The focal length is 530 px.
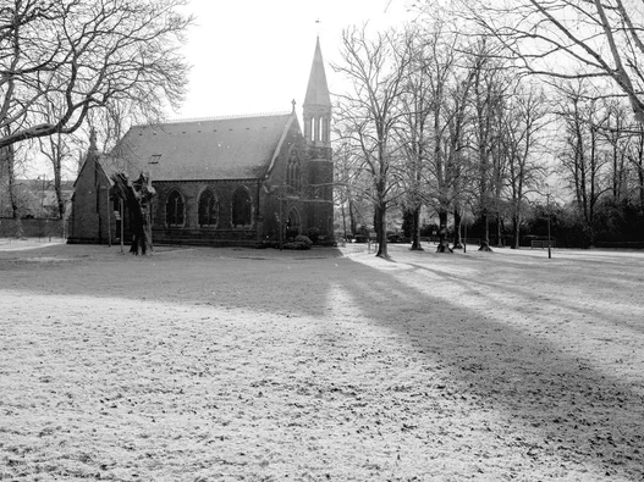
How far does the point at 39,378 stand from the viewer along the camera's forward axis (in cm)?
577

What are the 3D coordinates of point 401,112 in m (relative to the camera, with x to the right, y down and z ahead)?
(5.15, -8.31, 34.04)

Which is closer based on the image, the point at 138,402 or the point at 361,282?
the point at 138,402

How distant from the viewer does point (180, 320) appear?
9.25 meters

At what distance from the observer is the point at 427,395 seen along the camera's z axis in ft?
18.2

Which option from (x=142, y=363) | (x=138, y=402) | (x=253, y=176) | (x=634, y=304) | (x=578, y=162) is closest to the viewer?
(x=138, y=402)

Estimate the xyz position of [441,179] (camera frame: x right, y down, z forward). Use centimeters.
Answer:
(774, -395, 3390)

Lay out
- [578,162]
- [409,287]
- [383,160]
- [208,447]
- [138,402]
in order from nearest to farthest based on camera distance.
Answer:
[208,447] < [138,402] < [409,287] < [383,160] < [578,162]

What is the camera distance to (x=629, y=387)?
5954mm

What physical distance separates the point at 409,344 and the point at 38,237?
58.4m

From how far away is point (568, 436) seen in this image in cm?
454

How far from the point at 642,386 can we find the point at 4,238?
5976cm

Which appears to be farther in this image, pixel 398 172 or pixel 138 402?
pixel 398 172

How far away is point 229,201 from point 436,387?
117ft

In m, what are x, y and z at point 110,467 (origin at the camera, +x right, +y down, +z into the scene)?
(-1.50, 1.61, 3.80)

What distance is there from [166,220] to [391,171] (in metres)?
20.1

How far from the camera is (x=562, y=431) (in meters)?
4.65

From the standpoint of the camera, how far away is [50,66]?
762 inches

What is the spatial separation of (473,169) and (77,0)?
2477 centimetres

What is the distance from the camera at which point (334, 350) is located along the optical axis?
7.32 metres

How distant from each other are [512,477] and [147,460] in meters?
2.66

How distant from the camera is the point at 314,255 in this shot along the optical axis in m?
33.1

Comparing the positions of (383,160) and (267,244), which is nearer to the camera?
(383,160)
